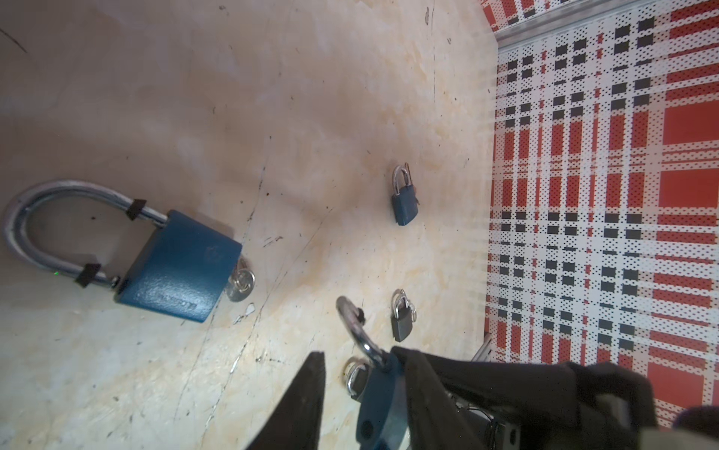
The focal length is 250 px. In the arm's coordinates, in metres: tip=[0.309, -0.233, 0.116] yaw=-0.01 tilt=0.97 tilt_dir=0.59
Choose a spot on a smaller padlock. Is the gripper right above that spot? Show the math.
Smaller padlock: at (405, 197)
Going straight down, the gripper lands at: (233, 310)
Error right in the image ~ 0.185 m
Error up in the image ~ 0.082 m
Image right, in the arm's axes = (cos(yaw), sin(yaw)) = (cos(-0.01), sin(-0.01)) = (1.000, -0.010)
Image up, in the arm's axes = (-sin(yaw), cos(yaw)) = (0.010, 1.000)
Move = error right * image right + error up * image up = 0.185 * (1.000, -0.010) + 0.082 * (0.010, 1.000) = (0.186, 0.080) m
New position = tip + move = (0.309, -0.233) + (0.186, 0.080) = (0.495, -0.153) m
Length of the move = sqrt(0.186**2 + 0.080**2) = 0.202 m
Lined up (within 0.02 m)? 0.202 >= 0.02, so no
